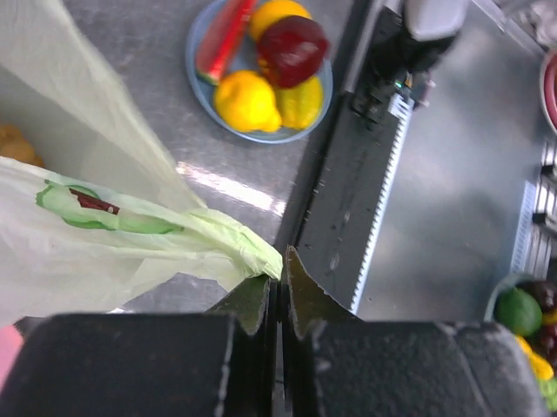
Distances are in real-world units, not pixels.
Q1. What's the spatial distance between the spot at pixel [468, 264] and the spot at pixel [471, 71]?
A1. 37.5 centimeters

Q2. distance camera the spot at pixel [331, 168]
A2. 51.3 centimeters

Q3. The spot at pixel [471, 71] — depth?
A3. 66.1 centimeters

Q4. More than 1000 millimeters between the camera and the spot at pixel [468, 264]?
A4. no

